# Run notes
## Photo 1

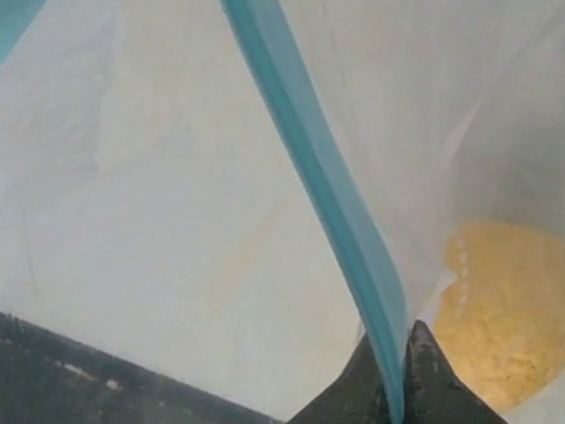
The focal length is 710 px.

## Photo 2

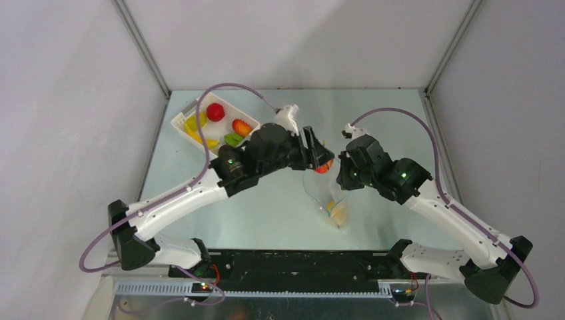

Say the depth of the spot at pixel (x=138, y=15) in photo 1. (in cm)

39.5

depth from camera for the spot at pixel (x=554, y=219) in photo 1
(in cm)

32.1

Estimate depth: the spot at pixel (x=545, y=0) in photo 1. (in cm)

31.2

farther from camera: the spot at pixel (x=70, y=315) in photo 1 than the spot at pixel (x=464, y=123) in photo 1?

yes

